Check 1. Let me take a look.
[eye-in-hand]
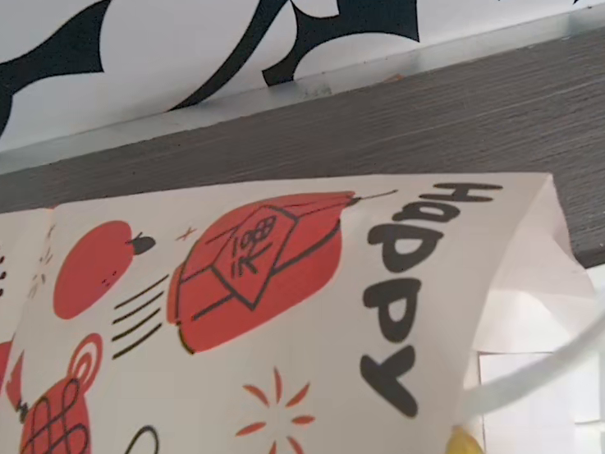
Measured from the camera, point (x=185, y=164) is 395 millimeters away.
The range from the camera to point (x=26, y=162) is 450 millimeters.
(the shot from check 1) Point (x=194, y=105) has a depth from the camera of 439 millimeters.
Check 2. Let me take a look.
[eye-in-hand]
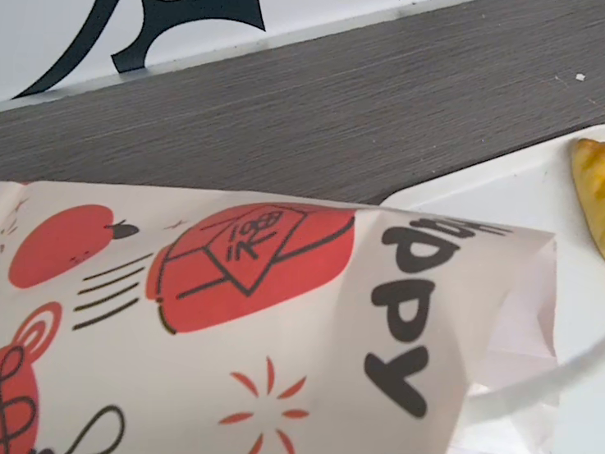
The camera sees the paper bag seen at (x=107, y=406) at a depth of 143 millimeters.
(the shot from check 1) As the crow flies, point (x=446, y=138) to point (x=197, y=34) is 177 millimeters.
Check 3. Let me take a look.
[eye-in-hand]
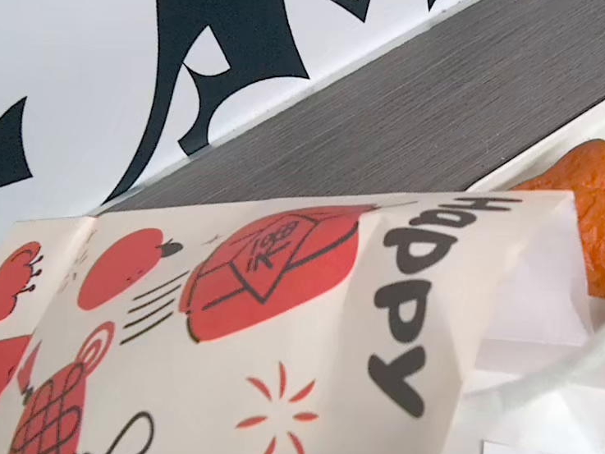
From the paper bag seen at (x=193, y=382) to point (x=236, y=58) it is 338 millimeters.
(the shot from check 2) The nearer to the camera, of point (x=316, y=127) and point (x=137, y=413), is point (x=137, y=413).
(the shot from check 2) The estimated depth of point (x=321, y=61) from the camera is 434 millimeters.
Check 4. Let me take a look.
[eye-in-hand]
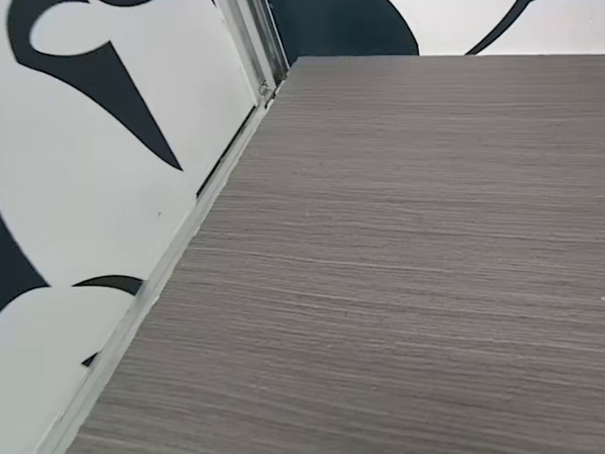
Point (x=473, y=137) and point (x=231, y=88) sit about 257 millimeters from each other.
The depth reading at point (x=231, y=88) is 551 millimeters.
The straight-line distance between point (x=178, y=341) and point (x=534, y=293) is 212 millimeters.
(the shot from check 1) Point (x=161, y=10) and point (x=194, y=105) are 84 millimeters apart.
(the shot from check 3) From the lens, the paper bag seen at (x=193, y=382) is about 152 millimeters away.
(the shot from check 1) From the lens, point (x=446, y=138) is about 360 millimeters away.
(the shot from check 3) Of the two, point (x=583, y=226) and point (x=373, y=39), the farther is point (x=373, y=39).
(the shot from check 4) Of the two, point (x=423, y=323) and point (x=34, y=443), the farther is point (x=34, y=443).
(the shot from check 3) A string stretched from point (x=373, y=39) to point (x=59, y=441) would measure 388 millimeters.
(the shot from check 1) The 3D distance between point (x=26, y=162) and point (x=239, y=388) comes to 374 millimeters.
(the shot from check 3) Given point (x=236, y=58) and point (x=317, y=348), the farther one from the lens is point (x=236, y=58).
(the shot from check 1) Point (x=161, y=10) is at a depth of 365 millimeters.
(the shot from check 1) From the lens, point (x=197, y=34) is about 384 millimeters away.
